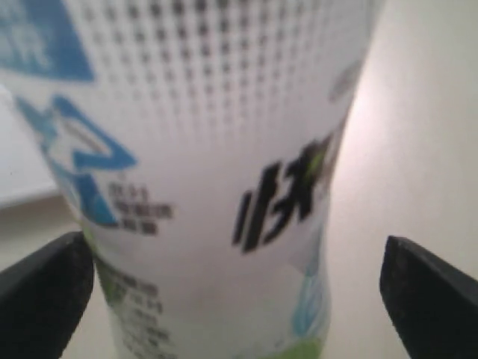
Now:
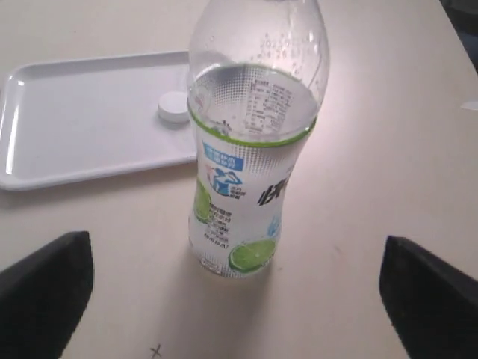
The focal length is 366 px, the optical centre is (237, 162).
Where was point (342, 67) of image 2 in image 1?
[399, 20]
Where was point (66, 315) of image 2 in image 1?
on the gripper
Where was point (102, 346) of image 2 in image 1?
out of view
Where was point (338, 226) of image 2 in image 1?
[458, 260]
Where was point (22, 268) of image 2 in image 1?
on the gripper
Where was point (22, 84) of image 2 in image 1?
out of view
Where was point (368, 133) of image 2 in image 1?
[466, 95]
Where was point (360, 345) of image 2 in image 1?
out of view
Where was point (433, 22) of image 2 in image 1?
out of view
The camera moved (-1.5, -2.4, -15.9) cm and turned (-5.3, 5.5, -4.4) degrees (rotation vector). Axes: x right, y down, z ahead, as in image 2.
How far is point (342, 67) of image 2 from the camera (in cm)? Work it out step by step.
Match in image 1: (399, 20)
Lens distortion: small
Without the rotation = (399, 20) rotated by (5.3, -5.5, 4.4) degrees = (375, -2)
Parallax in y = -2 - 67 = -69 px
Pixels from centre = -2 - 162 = -164 px
Depth = (focal length * move down - pixels from centre * move ahead) / parallax = (366 * (-2.4) - (-164) * (-15.9)) / (-69) = (-878.4 - 2607.6) / (-69) = -3486 / (-69) = 50.5 cm
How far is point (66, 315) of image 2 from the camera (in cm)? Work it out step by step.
Match in image 1: it moves with the camera, so can't triangulate
Estimated depth ~ 10.3 cm
